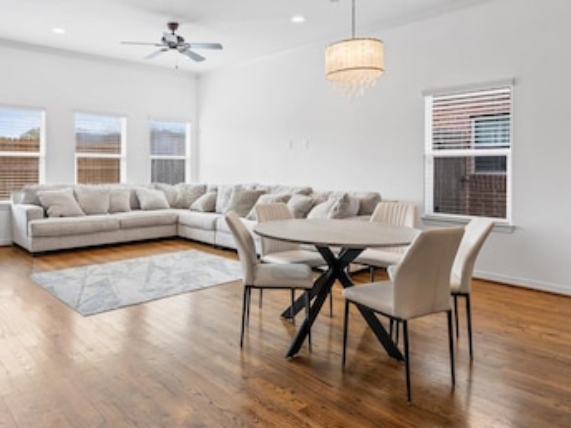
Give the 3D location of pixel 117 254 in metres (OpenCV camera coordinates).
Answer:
(-2.24, 0.51, 5.87)

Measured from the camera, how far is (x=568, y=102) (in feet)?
14.4

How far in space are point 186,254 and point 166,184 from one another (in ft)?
7.89

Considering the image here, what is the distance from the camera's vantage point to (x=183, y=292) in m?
4.30

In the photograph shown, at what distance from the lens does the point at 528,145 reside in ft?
15.3

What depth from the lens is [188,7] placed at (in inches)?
190

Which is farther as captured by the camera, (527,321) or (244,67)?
(244,67)

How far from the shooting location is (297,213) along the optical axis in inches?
224

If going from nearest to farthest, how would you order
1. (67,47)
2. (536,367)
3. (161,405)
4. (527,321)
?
(161,405) → (536,367) → (527,321) → (67,47)

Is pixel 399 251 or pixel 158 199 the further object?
pixel 158 199

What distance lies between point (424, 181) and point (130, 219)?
408cm

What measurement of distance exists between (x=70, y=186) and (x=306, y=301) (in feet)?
15.9

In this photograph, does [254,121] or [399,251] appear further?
[254,121]

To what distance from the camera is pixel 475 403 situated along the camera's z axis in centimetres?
255

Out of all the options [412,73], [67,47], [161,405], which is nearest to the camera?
[161,405]

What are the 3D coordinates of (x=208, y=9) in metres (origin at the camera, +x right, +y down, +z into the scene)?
(-0.89, -2.36, 4.90)

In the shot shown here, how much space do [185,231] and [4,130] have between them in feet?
10.0

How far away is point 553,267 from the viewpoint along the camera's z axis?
15.2 feet

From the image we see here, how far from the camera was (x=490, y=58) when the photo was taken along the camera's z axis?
4.80m

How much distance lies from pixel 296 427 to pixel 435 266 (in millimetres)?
1107

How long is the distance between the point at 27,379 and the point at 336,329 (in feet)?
6.85

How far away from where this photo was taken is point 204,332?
337cm

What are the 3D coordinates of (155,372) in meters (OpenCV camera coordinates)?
(-0.78, 0.92, 2.73)
